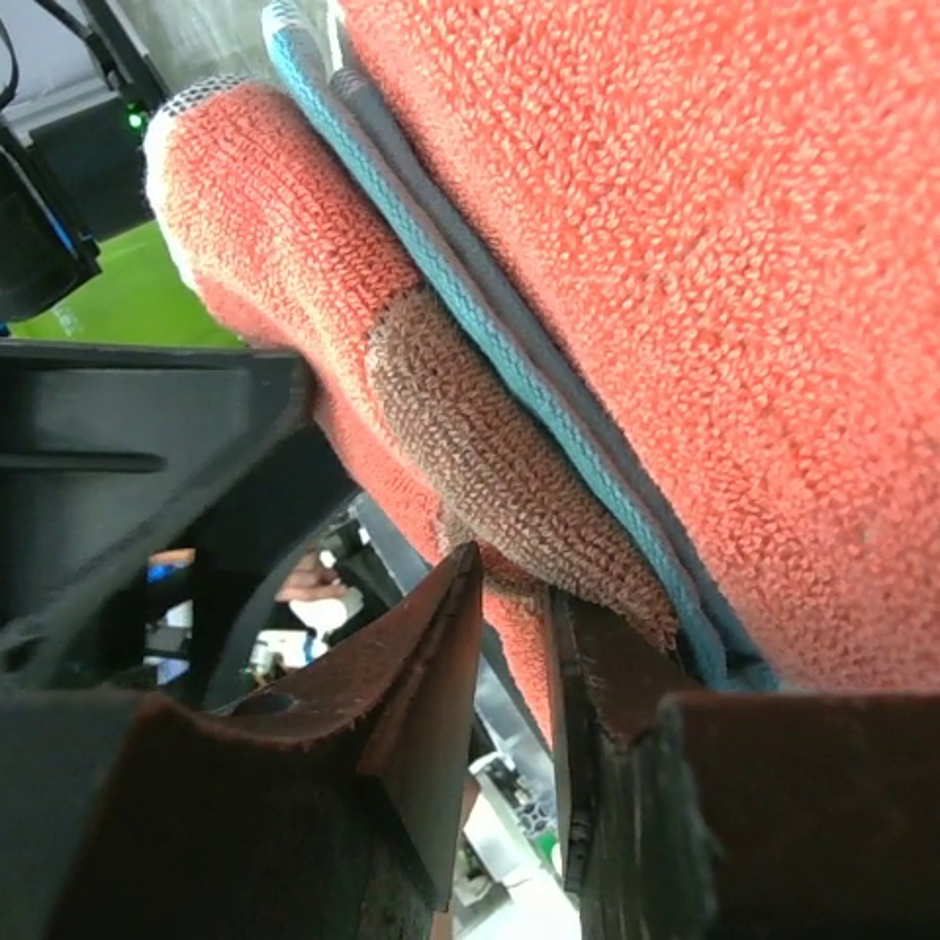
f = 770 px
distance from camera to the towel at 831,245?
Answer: 2.7 inches
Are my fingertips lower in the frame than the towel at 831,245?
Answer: yes
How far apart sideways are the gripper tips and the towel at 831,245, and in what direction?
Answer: right by 1.3 inches
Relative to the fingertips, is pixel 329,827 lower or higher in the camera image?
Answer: lower
